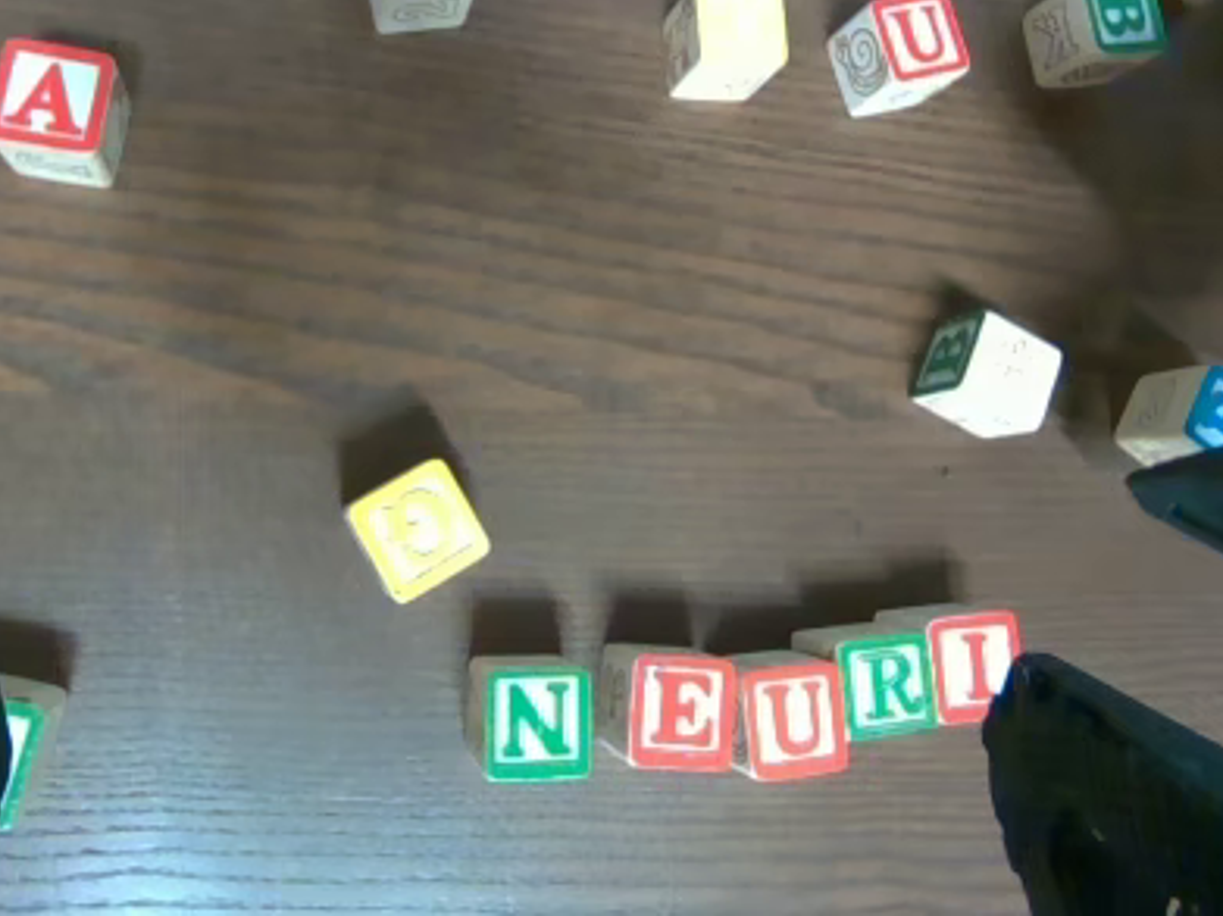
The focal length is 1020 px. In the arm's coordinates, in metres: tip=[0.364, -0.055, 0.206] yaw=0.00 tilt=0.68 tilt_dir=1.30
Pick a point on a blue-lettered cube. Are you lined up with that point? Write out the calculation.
Blue-lettered cube: at (1202, 411)
Spot straight below the gripper: (330, 604)
Gap right in the image ≈ 0.279 m
Gap up in the image ≈ 0.064 m
Image right, in the arm's axes = (cos(yaw), sin(yaw)) = (cos(0.00), sin(0.00)) = (1.000, 0.000)
Image up, in the arm's axes = (-sin(yaw), cos(yaw)) = (0.000, 1.000)
Move = gap right · image right + gap up · image up = 0.279 · (1.000, 0.000) + 0.064 · (0.000, 1.000) = (0.279, 0.064) m
New position = tip + move = (0.364, -0.055) + (0.279, 0.064) = (0.643, 0.009) m
Distance to move = √(0.279² + 0.064²) = 0.286 m
Lined up (within 0.02 m)? 0.286 ≥ 0.02, so no
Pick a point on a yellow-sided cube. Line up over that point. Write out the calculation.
Yellow-sided cube: at (414, 526)
Spot straight below the gripper: (330, 604)
Gap right in the image ≈ 0.020 m
Gap up in the image ≈ 0.023 m
Image right, in the arm's axes = (cos(yaw), sin(yaw)) = (cos(0.00), sin(0.00)) = (1.000, 0.000)
Image up, in the arm's axes = (-sin(yaw), cos(yaw)) = (0.000, 1.000)
Move = gap right · image right + gap up · image up = 0.020 · (1.000, 0.000) + 0.023 · (0.000, 1.000) = (0.020, 0.023) m
New position = tip + move = (0.364, -0.055) + (0.020, 0.023) = (0.384, -0.032) m
Distance to move = √(0.020² + 0.023²) = 0.030 m
Already lined up (within 0.02 m)? 0.030 ≥ 0.02, so no
